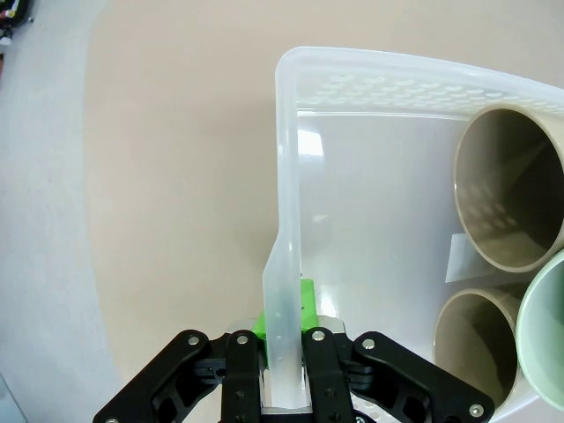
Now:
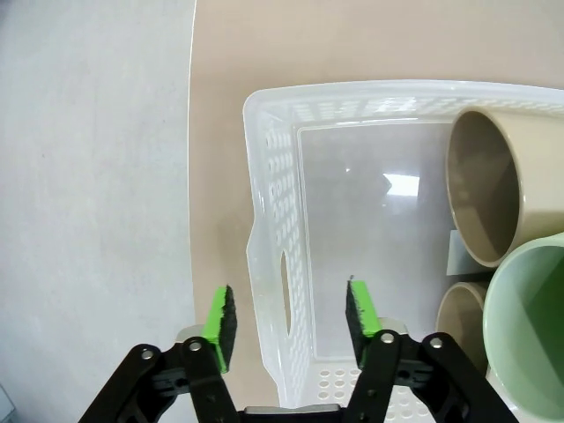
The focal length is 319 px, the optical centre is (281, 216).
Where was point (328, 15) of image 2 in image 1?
[151, 32]
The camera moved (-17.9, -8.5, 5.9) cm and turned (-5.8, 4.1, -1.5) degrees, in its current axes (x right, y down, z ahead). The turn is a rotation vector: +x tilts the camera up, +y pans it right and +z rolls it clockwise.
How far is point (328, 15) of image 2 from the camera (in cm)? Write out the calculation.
Match in image 1: (151, 32)
Lens distortion: too large to triangulate
Estimated depth ≈ 18.3 cm
